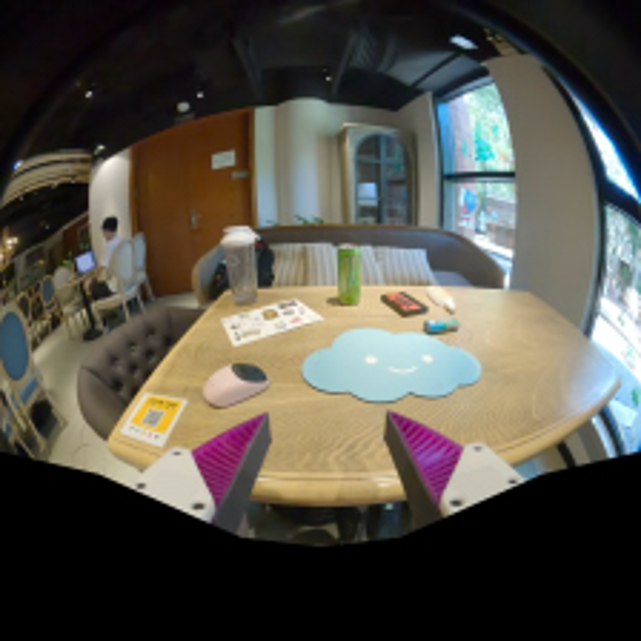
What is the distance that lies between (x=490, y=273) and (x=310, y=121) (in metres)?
2.713

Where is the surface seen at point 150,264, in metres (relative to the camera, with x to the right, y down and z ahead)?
(-2.401, -0.776, 2.854)

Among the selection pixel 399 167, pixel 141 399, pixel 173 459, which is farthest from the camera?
pixel 399 167

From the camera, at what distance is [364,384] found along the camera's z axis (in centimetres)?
37.0

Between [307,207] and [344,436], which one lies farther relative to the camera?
[307,207]

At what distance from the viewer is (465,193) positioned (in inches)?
73.24

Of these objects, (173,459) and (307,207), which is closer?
(173,459)

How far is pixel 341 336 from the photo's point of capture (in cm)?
50.5

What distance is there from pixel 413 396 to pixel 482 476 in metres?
0.290

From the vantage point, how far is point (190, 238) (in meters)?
2.838

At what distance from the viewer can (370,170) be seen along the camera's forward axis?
2.440 m

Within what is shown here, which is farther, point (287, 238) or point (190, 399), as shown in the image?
point (287, 238)

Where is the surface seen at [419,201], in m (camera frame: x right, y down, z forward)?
(1.131, -1.361, 2.498)

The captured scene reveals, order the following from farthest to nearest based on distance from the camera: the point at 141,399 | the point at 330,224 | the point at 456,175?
the point at 456,175 > the point at 330,224 > the point at 141,399

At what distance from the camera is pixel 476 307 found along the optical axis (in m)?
0.607

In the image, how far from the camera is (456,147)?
1783 mm

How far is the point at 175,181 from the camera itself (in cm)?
249.6

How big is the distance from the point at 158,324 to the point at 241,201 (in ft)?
8.337

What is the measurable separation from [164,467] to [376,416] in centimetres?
28.4

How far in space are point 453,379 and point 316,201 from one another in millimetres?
2881

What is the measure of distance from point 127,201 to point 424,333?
386.9cm

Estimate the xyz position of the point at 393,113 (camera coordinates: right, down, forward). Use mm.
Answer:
(987, -2818, 2390)

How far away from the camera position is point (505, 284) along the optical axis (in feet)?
3.559
